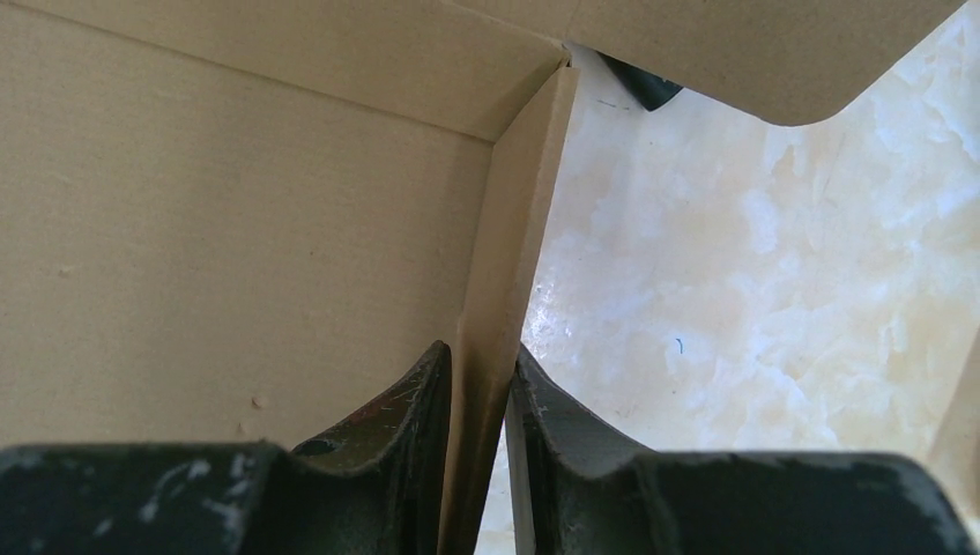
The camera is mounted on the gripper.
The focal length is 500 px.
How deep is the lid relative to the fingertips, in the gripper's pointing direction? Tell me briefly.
About 18 mm.
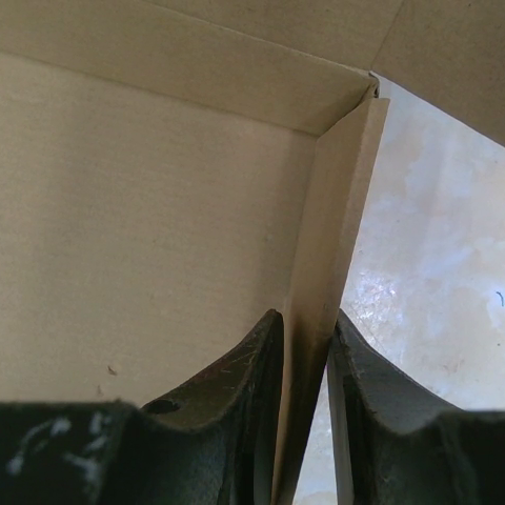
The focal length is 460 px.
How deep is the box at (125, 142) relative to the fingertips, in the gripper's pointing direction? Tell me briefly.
About 56 mm.
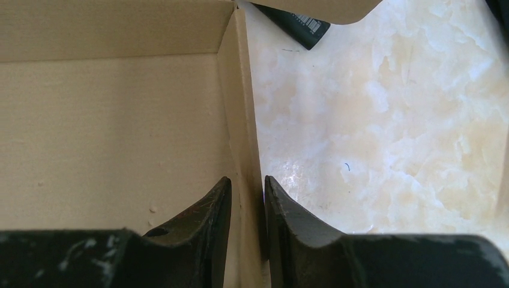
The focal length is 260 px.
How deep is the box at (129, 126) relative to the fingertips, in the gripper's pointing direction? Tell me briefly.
About 42 mm.
